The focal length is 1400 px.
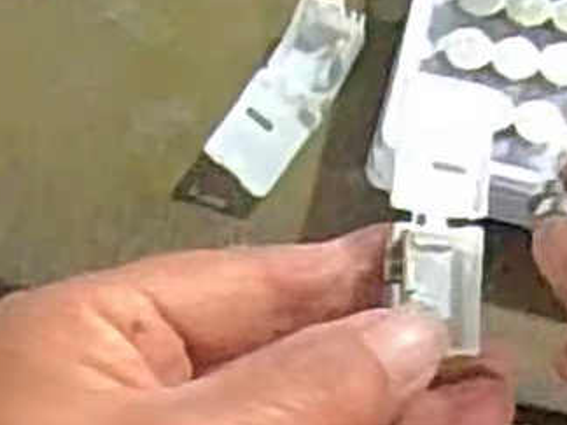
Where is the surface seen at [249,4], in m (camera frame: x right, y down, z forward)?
(-0.009, -0.054, 0.367)

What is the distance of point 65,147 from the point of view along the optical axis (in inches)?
13.74

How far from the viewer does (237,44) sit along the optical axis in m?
0.361

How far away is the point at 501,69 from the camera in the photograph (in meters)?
0.331

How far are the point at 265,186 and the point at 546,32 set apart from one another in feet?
0.253

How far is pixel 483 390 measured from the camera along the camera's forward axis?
0.271 meters

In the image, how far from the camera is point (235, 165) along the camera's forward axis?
33.9 centimetres

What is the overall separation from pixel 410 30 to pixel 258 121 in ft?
0.142

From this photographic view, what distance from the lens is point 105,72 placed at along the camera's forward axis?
0.356 metres

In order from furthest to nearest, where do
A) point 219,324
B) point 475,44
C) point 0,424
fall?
point 475,44 → point 219,324 → point 0,424

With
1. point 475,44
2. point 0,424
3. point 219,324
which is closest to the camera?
point 0,424

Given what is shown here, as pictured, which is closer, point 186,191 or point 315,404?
point 315,404

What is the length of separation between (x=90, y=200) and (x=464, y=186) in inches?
4.29

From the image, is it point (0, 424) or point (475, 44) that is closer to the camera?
point (0, 424)

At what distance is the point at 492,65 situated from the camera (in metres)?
0.331

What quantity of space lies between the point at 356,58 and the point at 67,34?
7.4 cm

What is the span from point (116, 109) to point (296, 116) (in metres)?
0.046

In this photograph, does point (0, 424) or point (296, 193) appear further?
point (296, 193)

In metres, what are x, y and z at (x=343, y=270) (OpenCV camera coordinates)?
(0.012, 0.011, 0.272)

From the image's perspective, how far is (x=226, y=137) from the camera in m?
0.341

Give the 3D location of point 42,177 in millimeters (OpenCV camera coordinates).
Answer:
(-60, -9, 346)

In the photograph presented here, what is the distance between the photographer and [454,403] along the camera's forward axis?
10.57 inches

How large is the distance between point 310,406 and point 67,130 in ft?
0.448
